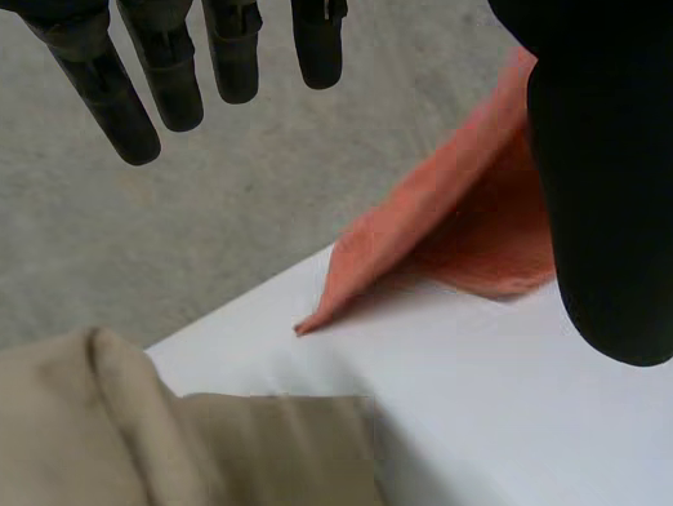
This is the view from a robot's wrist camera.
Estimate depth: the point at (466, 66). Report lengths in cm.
Seen from the camera, the point at (466, 66) lies at a depth of 59.3 cm.
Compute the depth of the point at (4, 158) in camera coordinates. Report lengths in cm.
The point at (4, 158) appears at a camera distance of 47.3 cm.
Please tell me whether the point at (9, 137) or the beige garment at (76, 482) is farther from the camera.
Of the point at (9, 137) and the beige garment at (76, 482), the one sitting further away is the point at (9, 137).
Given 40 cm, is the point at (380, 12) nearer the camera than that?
No.
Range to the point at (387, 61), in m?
The point at (387, 61) lies at roughly 0.564 m from the camera.
